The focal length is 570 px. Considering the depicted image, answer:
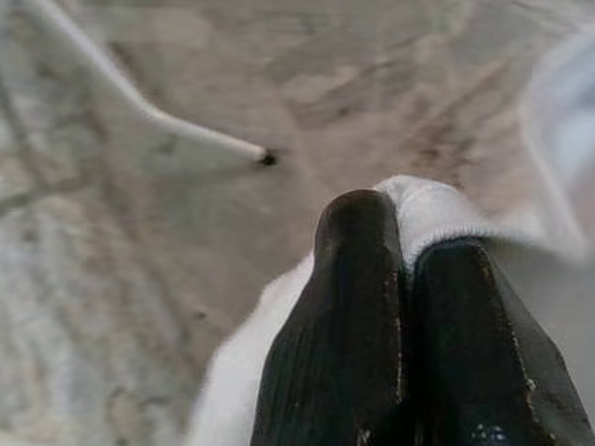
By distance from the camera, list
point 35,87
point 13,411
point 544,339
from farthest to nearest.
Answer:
point 35,87 > point 13,411 > point 544,339

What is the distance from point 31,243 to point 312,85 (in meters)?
0.560

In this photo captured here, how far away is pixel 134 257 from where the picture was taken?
0.849 m

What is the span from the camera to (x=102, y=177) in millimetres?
906

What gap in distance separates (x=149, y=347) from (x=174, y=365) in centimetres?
4.2

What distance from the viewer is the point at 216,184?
0.929 metres

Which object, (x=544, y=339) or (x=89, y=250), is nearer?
(x=544, y=339)

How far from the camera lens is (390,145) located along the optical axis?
40.98 inches

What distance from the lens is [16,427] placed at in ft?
2.308

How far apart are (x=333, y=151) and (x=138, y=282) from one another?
15.60 inches

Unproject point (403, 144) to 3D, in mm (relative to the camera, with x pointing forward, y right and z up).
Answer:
(1050, 201, 148)

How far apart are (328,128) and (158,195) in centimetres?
32.8

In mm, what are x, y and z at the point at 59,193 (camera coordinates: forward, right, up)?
(885, -352, 46)

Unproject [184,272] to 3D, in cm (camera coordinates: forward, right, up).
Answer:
(84.7, -16.0, -7.1)

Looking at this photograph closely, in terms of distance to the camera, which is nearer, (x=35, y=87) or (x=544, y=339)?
(x=544, y=339)

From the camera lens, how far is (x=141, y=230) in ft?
2.855

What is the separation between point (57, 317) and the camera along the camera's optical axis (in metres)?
0.789

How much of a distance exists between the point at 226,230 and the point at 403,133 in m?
0.404

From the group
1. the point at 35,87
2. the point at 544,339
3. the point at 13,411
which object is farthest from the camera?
the point at 35,87

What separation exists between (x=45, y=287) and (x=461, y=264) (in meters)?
0.825

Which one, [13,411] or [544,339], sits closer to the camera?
[544,339]

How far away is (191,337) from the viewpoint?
79.9cm

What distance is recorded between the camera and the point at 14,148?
35.91 inches
